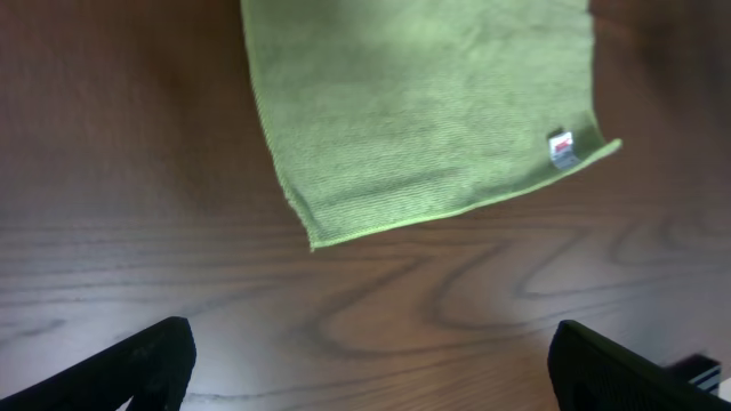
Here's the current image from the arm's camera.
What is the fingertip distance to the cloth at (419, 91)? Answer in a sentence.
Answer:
The gap between the jaw tips and the cloth is about 20.8 cm.
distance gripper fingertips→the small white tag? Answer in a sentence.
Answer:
The separation between the fingertips and the small white tag measures 29.8 cm.
